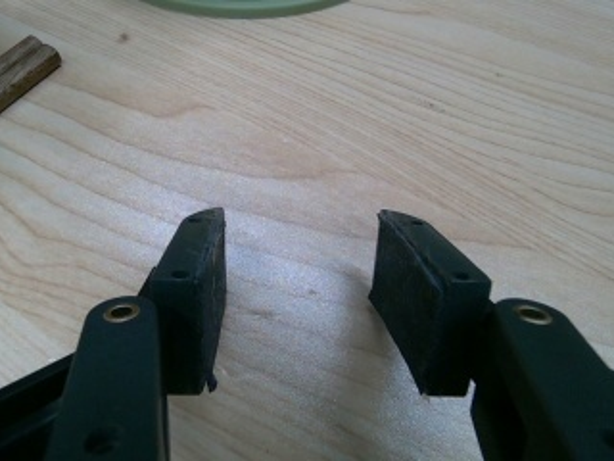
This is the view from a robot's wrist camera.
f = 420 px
Weighing the spot at pixel (x=212, y=37) against the spot at pixel (x=352, y=398) for camera distance, the nearer is the spot at pixel (x=352, y=398).
Measured in 3D, the distance from the spot at pixel (x=208, y=68) to the spot at pixel (x=215, y=354) is 10.5 cm.
The spot at pixel (x=208, y=68) lies at roughly 15.1 cm from the camera.
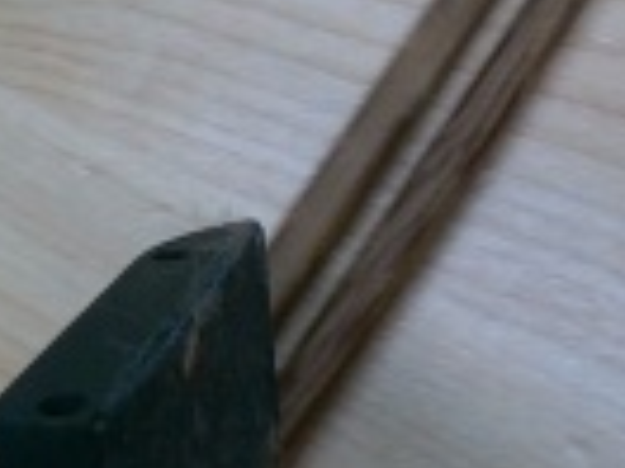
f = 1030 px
Measured in 3D, the distance from the spot at pixel (x=106, y=371) to the spot at pixel (x=111, y=11) is 8.0 cm.
The spot at pixel (x=111, y=11) lies at roughly 14.2 cm from the camera.
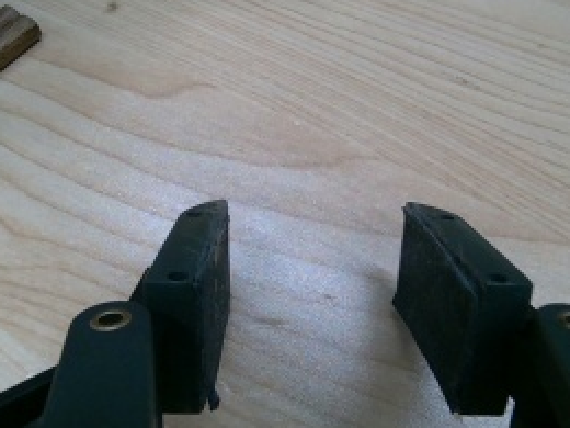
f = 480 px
Measured in 3D, the distance from the spot at pixel (x=134, y=310) to the spot at pixel (x=69, y=117) is 8.9 cm.
The spot at pixel (x=69, y=117) lies at roughly 13.5 cm from the camera.
